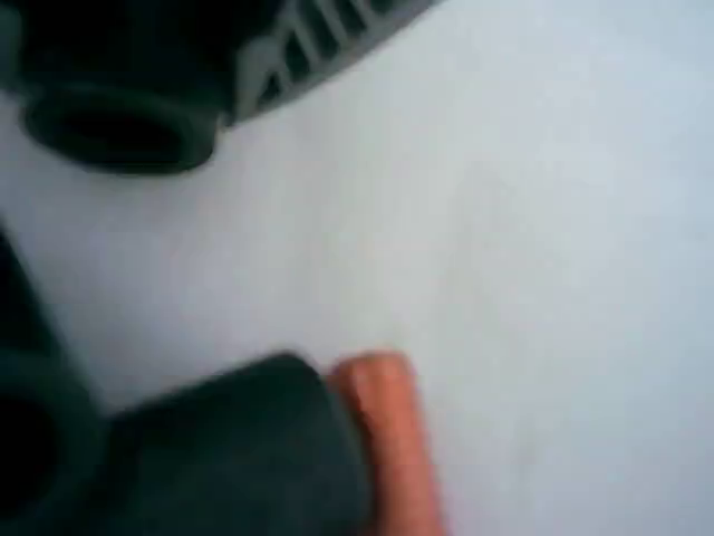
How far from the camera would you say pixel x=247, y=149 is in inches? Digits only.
5

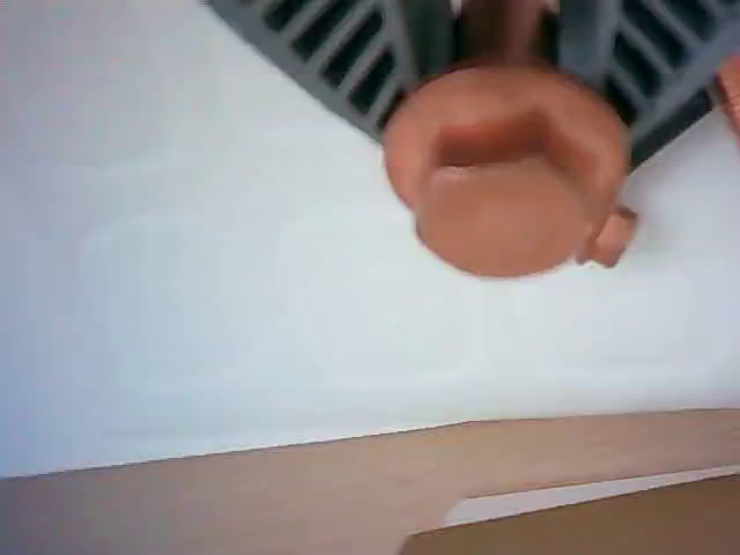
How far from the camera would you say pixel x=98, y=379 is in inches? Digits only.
9

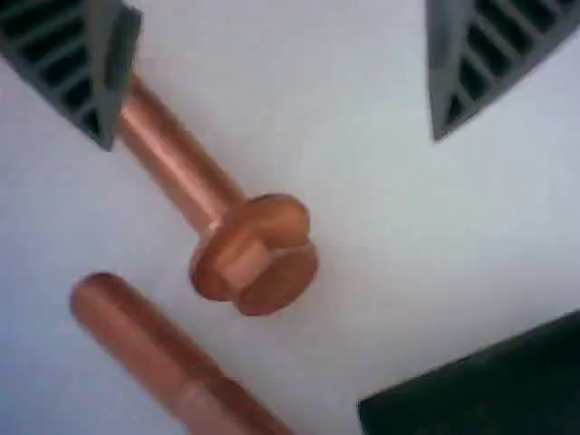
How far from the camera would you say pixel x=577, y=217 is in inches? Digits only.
8

